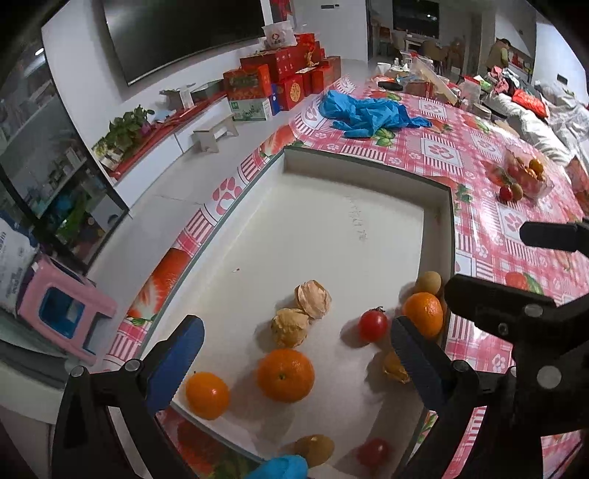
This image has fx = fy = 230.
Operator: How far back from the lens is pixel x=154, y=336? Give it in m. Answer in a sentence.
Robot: Pixel x=154, y=336 lies at roughly 0.150 meters from the camera.
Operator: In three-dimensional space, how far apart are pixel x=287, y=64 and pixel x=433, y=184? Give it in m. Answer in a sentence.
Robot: Pixel x=287, y=64 and pixel x=433, y=184 sit about 2.068 meters from each other.
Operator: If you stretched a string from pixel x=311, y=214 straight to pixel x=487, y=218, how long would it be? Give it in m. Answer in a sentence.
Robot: The vector from pixel x=311, y=214 to pixel x=487, y=218 has a length of 0.237 meters.
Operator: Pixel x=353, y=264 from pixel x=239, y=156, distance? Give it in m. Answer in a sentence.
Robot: Measured point to point, pixel x=353, y=264 and pixel x=239, y=156 are 1.365 meters apart.
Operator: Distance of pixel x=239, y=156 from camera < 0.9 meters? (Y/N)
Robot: N
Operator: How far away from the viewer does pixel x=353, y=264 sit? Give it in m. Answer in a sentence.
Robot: The image puts pixel x=353, y=264 at a depth of 0.202 meters.
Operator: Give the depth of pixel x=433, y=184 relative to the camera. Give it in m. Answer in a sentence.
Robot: Along the camera's viewing axis, pixel x=433, y=184 is 0.214 meters out.
